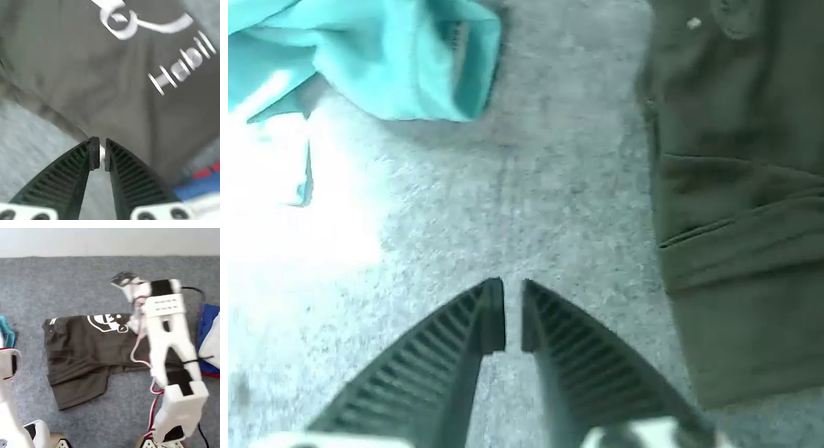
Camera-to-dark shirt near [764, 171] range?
approximately 23.8 centimeters

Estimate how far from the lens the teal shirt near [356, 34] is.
approximately 24.3 centimeters

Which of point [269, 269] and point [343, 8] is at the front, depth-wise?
point [343, 8]

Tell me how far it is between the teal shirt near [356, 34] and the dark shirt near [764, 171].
approximately 21.9 centimeters

